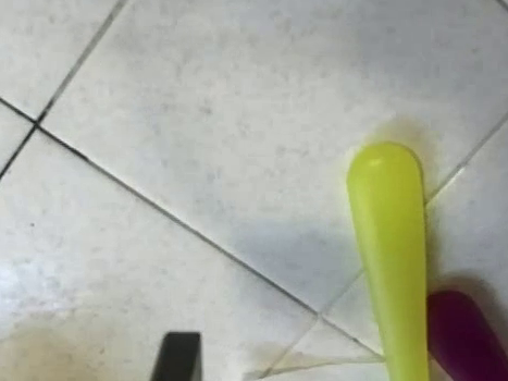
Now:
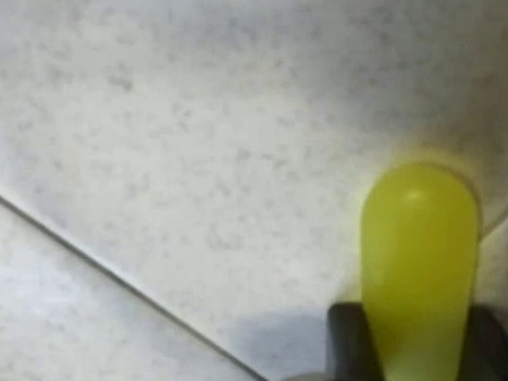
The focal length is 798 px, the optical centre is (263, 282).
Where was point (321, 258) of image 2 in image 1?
[331, 215]
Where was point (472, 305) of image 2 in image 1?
[428, 240]
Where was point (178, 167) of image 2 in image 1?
[240, 160]
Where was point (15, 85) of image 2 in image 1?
[140, 115]
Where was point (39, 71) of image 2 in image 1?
[155, 105]
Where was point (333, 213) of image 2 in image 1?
[338, 185]
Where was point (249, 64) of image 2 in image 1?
[284, 94]
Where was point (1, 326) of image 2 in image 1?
[125, 272]
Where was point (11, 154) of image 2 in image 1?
[136, 158]
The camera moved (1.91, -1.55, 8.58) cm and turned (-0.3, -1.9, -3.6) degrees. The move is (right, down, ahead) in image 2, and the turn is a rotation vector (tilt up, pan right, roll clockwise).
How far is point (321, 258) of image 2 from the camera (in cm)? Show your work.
Match in image 1: (331, 215)
Lens distortion: small
Without the rotation = (331, 215) rotated by (0.3, 1.9, 3.6) degrees = (362, 216)
Disparity in y = 216 − 258 = -42 px
Pixels from centre = 216 − 282 = -66 px
Depth = (focal length × move down − pixels from centre × move ahead) / disparity = (798 × (-1.55) − (-66) × 8.58) / (-42) = (-1236.9 − (-566.28)) / (-42) = -670.62 / (-42) = 16.0 cm
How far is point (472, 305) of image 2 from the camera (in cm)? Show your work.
Match in image 1: (428, 240)
Lens distortion: small
Without the rotation = (428, 240) rotated by (0.3, 1.9, 3.6) degrees = (458, 247)
Disparity in y = 247 − 305 = -58 px
Pixels from centre = 247 − 282 = -35 px
Depth = (focal length × move down − pixels from centre × move ahead) / disparity = (798 × (-1.55) − (-35) × 8.58) / (-58) = (-1236.9 − (-300.3)) / (-58) = -936.6 / (-58) = 16.1 cm
